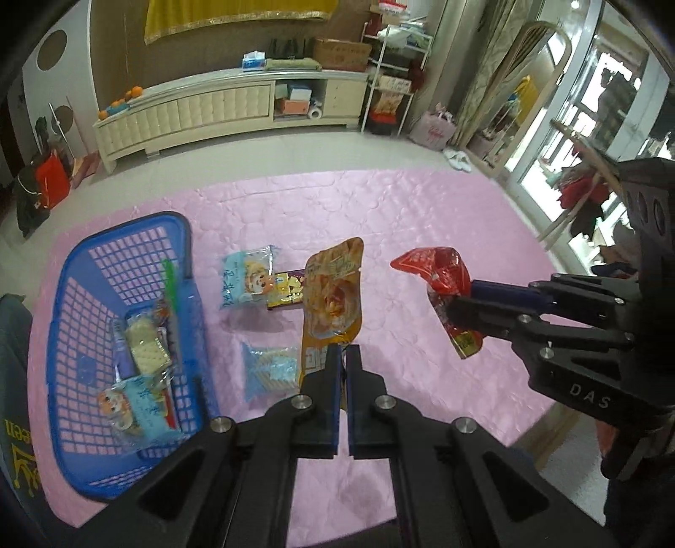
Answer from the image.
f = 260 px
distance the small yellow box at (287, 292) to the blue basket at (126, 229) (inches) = 8.4
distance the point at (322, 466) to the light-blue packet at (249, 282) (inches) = 8.9
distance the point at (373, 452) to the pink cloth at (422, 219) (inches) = 17.9
